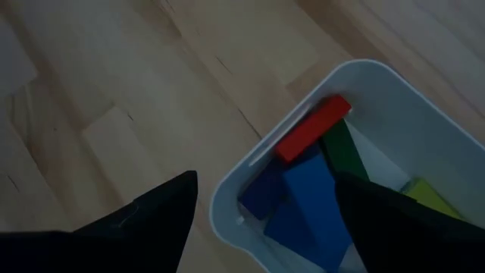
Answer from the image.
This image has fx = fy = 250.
| L/R offset to the red bar @ (312, 127) (m; use signs: + is right) | +0.037 |
| offset from gripper axis to the white tray @ (226, 182) (m; count right and down as positive) | [-0.021, +0.018] |
| the red bar @ (312, 127) vertical misalignment, end effector frame (m; use signs: + is down) | -0.002 |
| the white tray @ (226, 182) depth value (m) | 0.141 |
| fingertips to the red bar @ (312, 127) along approach axis (m) | 0.068 |
